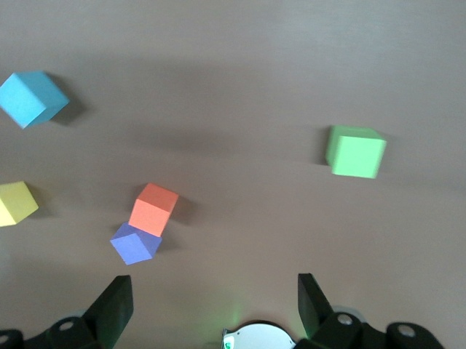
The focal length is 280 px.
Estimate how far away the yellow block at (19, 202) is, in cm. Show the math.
Physical size ≈ 7.5 cm
Opposite edges: (19, 182), (19, 221)
Apparent size = 221 − 182 = 39 px
Distance from the camera = focal length × physical size / apparent size = 280 × 7.5 / 39 = 53.8 cm
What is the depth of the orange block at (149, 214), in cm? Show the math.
Physical size ≈ 8.3 cm
Opposite edges: (143, 230), (162, 187)
Apparent size = √((162 − 143)² + (230 − 187)²) = 47 px
Distance from the camera = focal length × physical size / apparent size = 280 × 8.3 / 47 = 49.4 cm
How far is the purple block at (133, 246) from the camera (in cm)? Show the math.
Physical size ≈ 8.3 cm
Opposite edges: (112, 237), (153, 255)
Apparent size = √((153 − 112)² + (255 − 237)²) = 45 px
Distance from the camera = focal length × physical size / apparent size = 280 × 8.3 / 45 = 51.6 cm
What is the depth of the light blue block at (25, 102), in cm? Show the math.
Physical size ≈ 8.4 cm
Opposite edges: (10, 116), (50, 79)
Apparent size = √((50 − 10)² + (116 − 79)²) = 54 px
Distance from the camera = focal length × physical size / apparent size = 280 × 8.4 / 54 = 43.6 cm
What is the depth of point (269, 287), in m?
0.608
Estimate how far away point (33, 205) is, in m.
0.563
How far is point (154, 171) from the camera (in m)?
0.518
